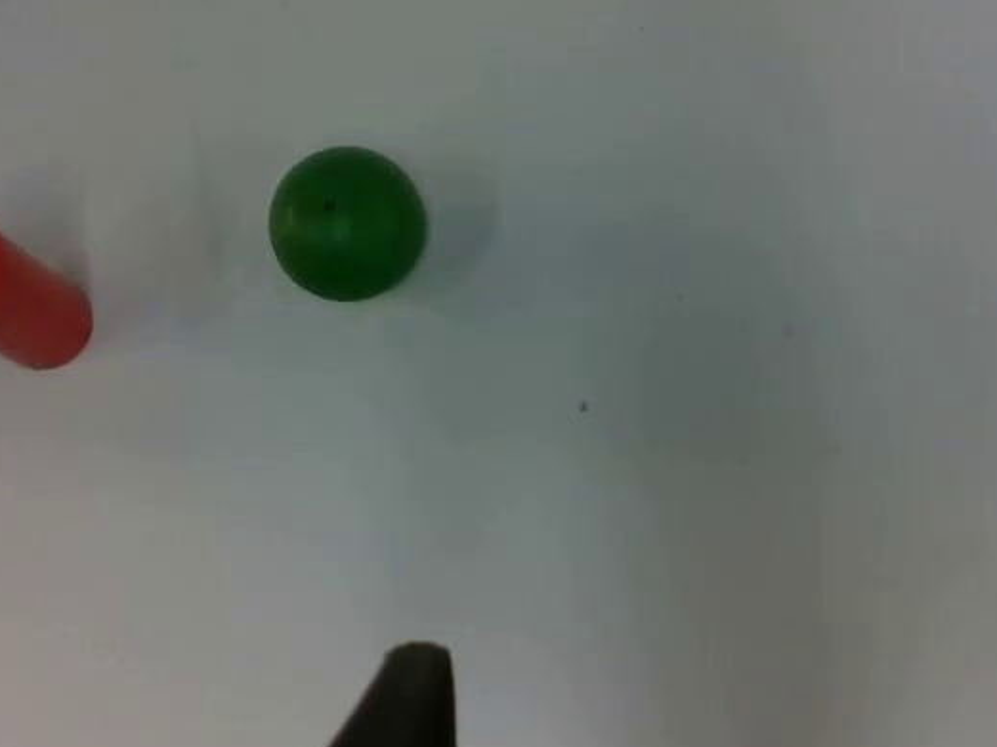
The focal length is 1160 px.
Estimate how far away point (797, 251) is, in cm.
34.2
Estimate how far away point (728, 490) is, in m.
0.332
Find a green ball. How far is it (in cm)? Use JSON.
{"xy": [346, 214], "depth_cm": 31.2}
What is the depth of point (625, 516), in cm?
33.2
